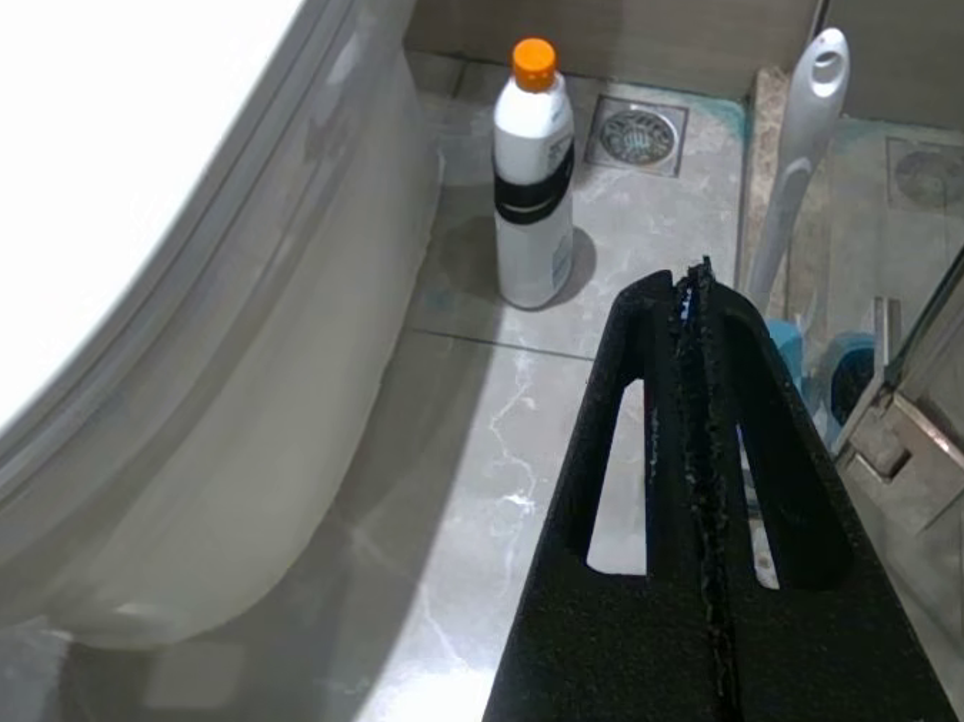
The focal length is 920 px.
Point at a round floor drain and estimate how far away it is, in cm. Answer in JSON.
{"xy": [634, 133], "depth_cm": 96.2}
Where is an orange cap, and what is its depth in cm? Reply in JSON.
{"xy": [533, 54], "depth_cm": 64.6}
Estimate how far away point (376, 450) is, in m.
0.762
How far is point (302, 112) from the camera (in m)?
0.441
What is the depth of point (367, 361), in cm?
79.4
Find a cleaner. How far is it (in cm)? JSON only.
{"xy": [533, 116], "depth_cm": 66.6}
